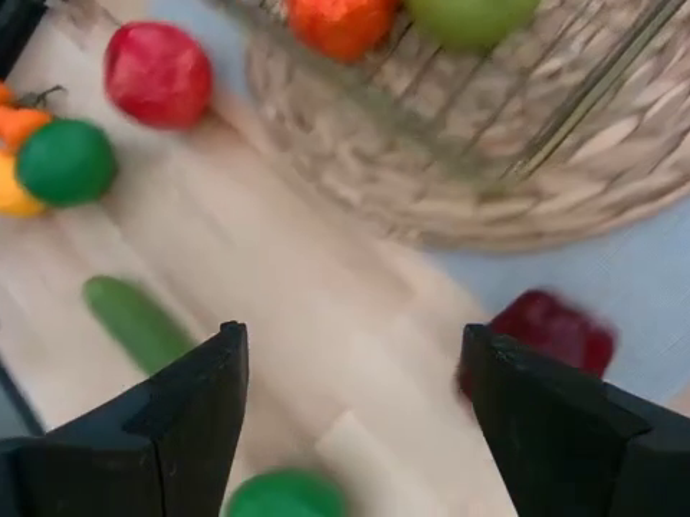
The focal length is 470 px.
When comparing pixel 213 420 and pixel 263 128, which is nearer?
pixel 213 420

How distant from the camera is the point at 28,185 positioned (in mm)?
370

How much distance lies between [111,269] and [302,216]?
0.19 metres

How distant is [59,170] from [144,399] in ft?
1.23

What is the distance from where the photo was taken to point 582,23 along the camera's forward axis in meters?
0.28

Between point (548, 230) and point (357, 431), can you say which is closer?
point (548, 230)

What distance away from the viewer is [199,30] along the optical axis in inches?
15.43

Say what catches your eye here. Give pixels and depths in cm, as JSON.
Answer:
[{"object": "dark plum", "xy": [552, 333], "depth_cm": 23.8}]

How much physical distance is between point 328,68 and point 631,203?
0.702 ft

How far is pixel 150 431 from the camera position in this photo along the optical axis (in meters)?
0.06

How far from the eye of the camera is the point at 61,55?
1.469 ft

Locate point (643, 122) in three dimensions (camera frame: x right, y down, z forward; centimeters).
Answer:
(16.7, -7.6, 27.0)

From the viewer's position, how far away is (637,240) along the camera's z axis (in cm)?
27.7

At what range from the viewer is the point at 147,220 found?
0.40m

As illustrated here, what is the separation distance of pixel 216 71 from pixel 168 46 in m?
0.06

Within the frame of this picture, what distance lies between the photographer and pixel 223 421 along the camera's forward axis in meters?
0.08

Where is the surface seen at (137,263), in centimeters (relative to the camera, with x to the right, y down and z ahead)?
(-18.4, 0.4, 39.9)

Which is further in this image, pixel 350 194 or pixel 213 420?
pixel 350 194
